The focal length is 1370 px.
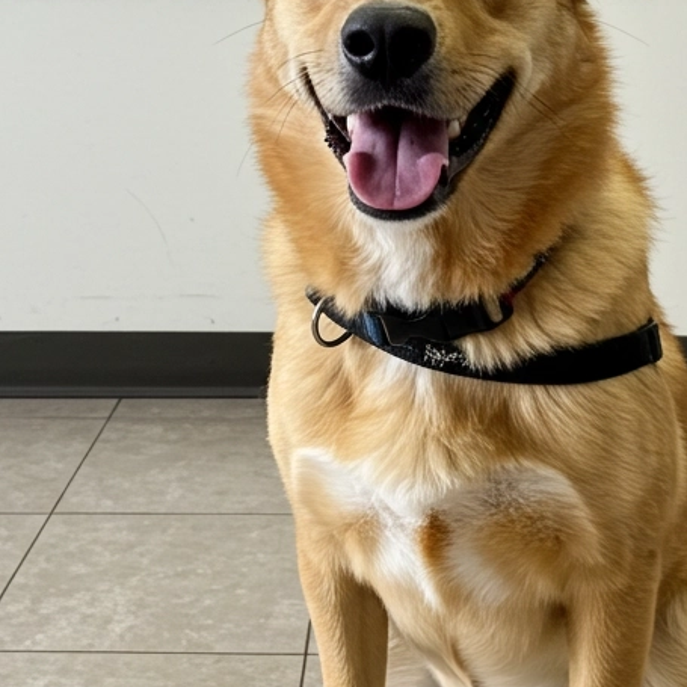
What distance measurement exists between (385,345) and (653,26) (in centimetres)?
150

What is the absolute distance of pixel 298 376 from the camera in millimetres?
1378

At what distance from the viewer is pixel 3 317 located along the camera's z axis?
2.81 m

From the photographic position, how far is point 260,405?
284 cm

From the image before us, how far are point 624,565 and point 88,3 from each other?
1750mm

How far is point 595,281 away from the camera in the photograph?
4.38 feet

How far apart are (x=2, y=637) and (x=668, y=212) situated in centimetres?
150

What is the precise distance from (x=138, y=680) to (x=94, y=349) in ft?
3.69

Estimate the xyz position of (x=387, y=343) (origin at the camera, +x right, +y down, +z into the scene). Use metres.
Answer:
(0.04, 0.00, 1.32)

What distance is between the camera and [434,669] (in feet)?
5.05

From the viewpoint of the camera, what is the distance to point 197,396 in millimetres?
2874

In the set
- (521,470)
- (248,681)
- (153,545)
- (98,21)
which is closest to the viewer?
(521,470)

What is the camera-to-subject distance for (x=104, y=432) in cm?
269

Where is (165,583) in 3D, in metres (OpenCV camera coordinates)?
(-0.27, 0.36, 2.09)

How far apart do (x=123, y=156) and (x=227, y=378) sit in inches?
20.1

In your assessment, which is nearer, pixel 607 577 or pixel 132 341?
pixel 607 577

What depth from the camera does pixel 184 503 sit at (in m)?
2.37

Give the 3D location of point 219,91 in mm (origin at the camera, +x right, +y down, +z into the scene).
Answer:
(-245, -498, 2667)

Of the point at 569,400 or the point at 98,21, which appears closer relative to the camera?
the point at 569,400

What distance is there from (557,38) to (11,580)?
1.25 m

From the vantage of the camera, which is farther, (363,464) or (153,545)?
(153,545)

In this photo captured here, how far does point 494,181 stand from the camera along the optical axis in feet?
4.27

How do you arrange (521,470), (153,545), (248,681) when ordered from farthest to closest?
(153,545) > (248,681) > (521,470)
